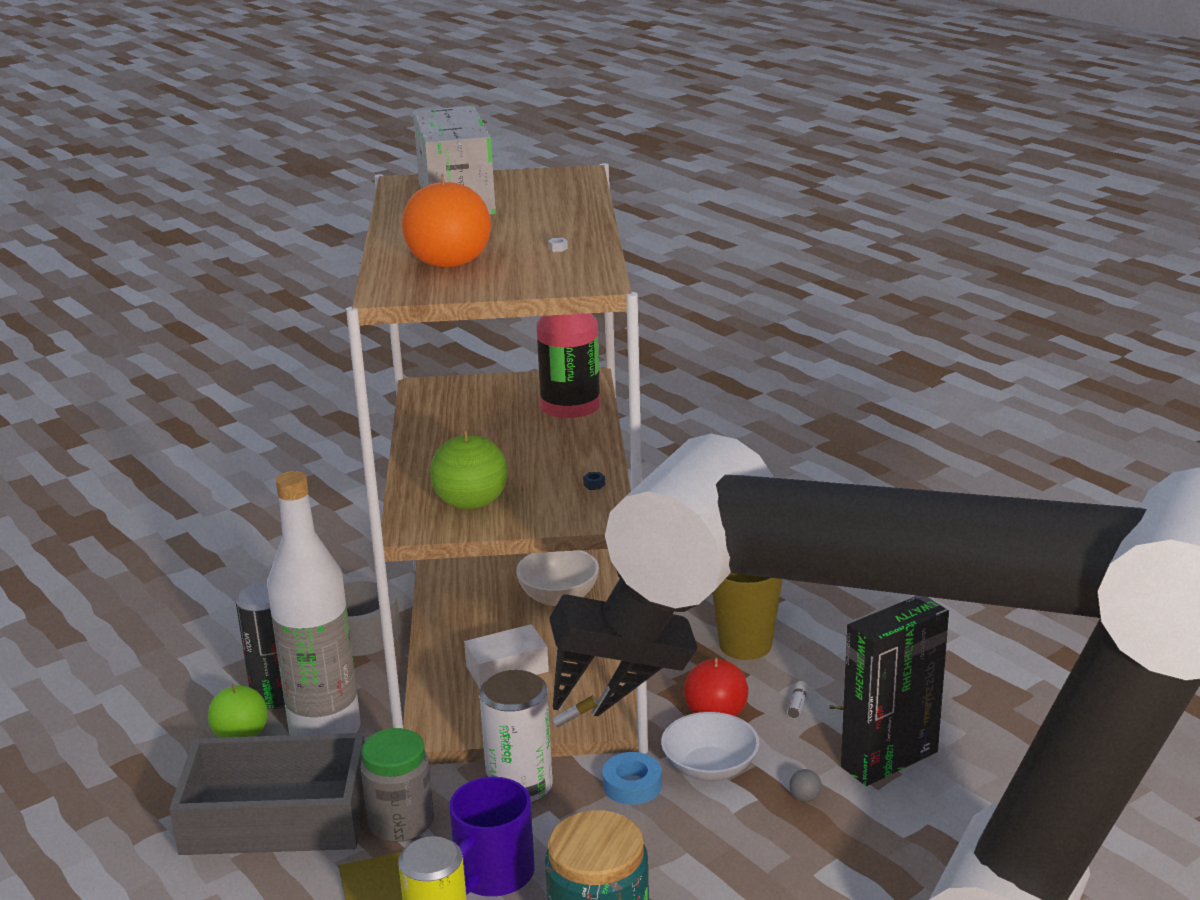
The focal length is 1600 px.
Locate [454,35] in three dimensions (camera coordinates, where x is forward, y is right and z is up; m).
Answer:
(4.652, -0.423, 1.204)

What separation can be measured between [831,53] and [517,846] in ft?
10.716

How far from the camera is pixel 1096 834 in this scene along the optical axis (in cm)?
121.1

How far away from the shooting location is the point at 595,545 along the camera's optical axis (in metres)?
1.542

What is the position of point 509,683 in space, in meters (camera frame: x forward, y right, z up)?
(1.562, -0.088, -0.228)

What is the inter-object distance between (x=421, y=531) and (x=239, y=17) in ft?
12.544

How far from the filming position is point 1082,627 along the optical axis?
1833 mm

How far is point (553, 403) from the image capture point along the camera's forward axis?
1.763 m

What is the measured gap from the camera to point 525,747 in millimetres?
1551

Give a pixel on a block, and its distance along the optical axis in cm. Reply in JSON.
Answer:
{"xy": [506, 653], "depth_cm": 173.6}

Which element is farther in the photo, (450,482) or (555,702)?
(450,482)

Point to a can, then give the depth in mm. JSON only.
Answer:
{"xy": [517, 730], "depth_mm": 1540}

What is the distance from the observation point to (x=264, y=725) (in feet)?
5.536

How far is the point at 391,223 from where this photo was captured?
5.313ft

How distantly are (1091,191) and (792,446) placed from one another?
51.09 inches

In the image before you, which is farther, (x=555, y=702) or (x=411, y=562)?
(x=411, y=562)

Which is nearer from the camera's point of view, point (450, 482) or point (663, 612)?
point (663, 612)

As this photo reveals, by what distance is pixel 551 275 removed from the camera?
58.03 inches

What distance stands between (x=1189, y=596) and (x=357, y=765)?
83.0cm
